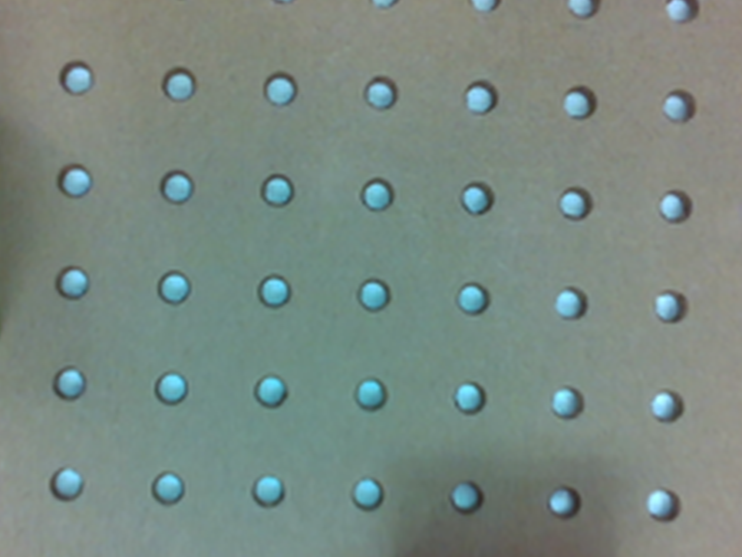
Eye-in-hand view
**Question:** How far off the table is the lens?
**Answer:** 0.257 metres

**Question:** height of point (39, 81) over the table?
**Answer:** 0.000 metres

